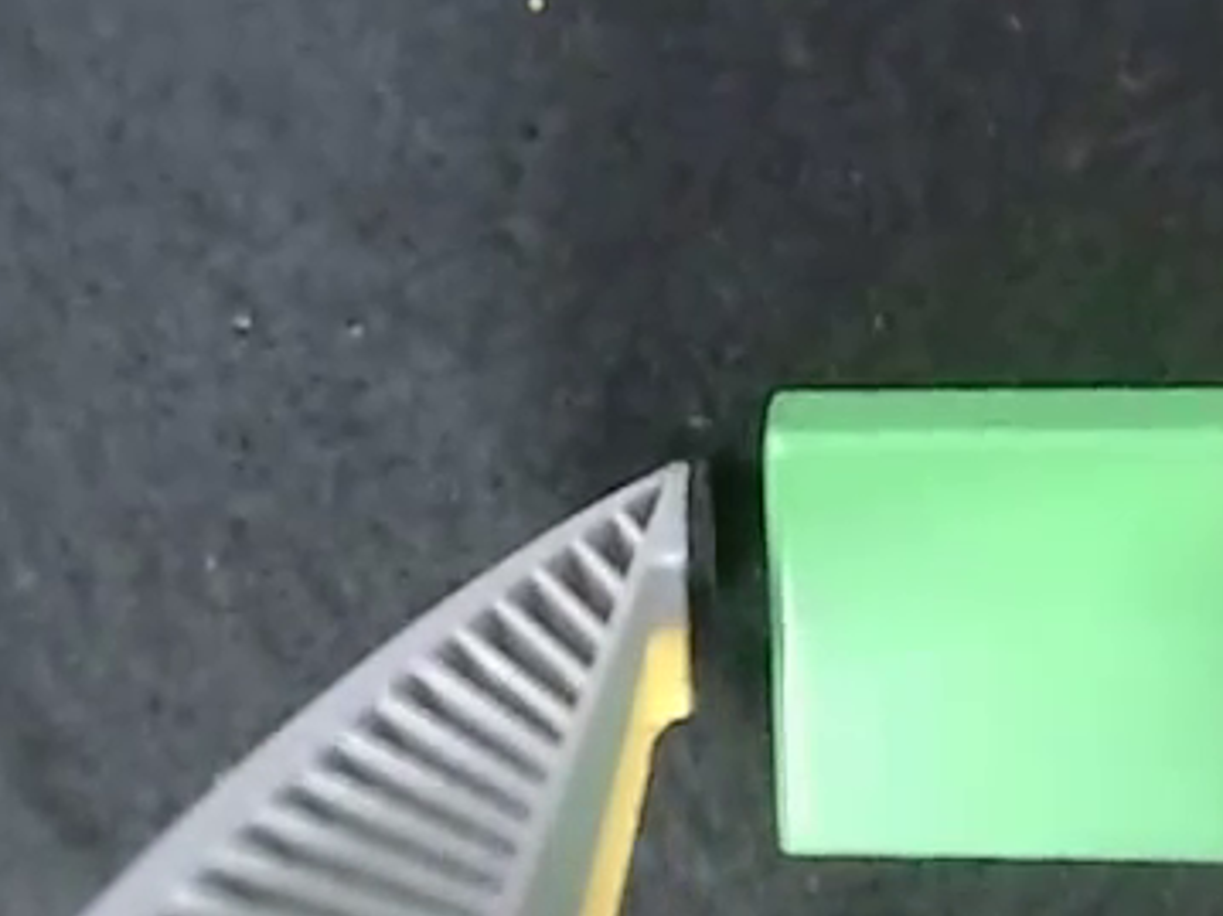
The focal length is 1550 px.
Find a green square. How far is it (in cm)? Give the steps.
Pixel: (1020, 621)
Endpoints: (1023, 389), (1023, 859)
Span in the image = 859 - 389 = 470 px
Physical span ≈ 3.8 cm
Distance = focal length * physical span / span in the image = 1550 * 3.8 / 470 = 12.5 cm
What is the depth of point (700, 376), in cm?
11.5
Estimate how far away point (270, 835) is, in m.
0.089
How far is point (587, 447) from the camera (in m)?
0.118
